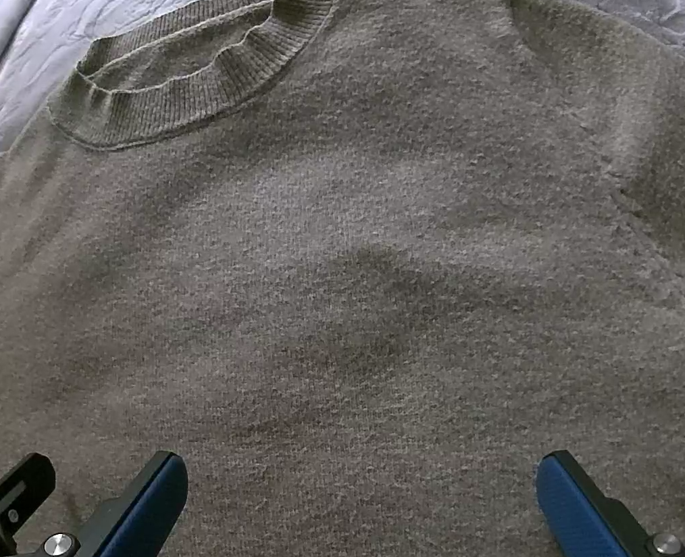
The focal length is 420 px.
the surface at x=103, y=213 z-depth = 18.6cm
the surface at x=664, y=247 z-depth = 12.7cm
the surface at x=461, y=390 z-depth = 13.4cm
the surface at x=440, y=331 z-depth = 14.1cm
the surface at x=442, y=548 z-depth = 11.8cm
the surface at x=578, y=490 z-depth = 7.9cm
